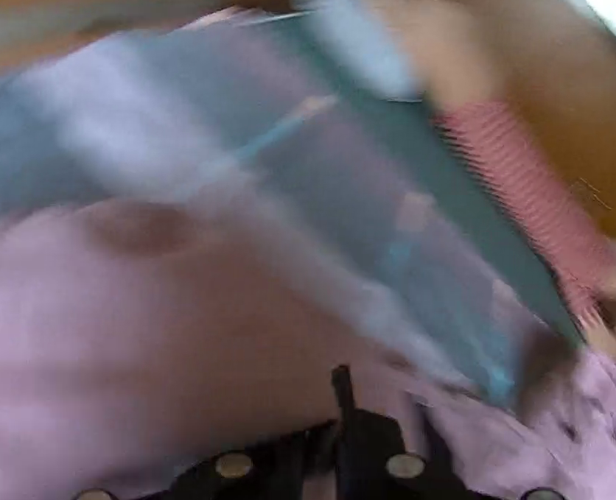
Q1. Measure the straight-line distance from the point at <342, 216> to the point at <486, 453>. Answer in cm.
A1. Close to 30 centimetres.

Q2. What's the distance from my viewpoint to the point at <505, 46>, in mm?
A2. Somewhere near 1052 millimetres.

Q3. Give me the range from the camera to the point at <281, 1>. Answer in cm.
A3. Its depth is about 78 centimetres.

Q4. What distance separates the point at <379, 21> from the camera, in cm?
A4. Estimated at 78 centimetres.

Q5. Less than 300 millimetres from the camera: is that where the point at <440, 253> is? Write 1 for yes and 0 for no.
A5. 0

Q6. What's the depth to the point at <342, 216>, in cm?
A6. The camera is 51 centimetres from the point at <342, 216>.

